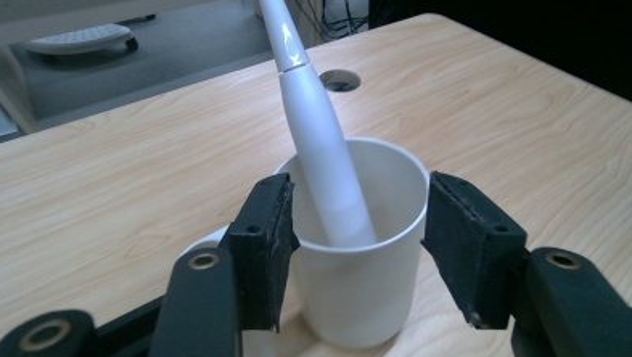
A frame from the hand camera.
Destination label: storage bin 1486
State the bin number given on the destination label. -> The destination is bin 1486.
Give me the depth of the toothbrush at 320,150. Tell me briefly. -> Estimated at 170 mm.
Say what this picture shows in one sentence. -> A white cup with a slim white handle-like object leaning in it stands on a wooden surface between two dark gripper fingers.
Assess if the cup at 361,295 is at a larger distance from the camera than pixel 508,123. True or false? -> False.
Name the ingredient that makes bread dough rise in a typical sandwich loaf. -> Yeast makes the dough rise.
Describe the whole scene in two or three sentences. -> A light wood-grain desk fills most of the view, with a white cup on it holding a long white object that resembles an electric toothbrush. Two black gripper fingers reach in from the bottom, one on each side of the cup. Behind the desk there is a grey floor, some dark cables and a very dark area at the upper right.
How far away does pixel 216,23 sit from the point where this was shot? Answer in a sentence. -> Its depth is about 1921 mm.
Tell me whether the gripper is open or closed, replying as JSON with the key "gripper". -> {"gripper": "open"}
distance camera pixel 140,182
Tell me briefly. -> Somewhere near 297 mm.
